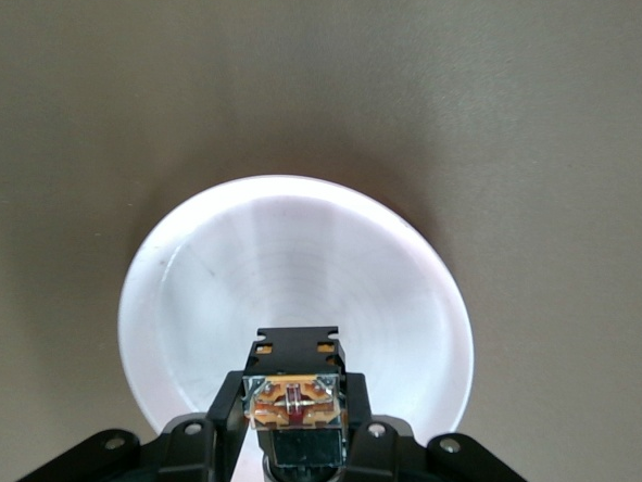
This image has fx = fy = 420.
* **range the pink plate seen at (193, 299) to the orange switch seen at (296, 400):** 10.9 cm
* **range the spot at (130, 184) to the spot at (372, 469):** 18.7 cm
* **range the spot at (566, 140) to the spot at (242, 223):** 15.4 cm
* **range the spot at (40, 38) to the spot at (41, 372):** 19.3 cm
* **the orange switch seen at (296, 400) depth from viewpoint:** 13.6 cm
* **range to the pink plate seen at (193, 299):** 22.5 cm
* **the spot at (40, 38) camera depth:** 21.1 cm
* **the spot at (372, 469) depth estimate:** 9.5 cm
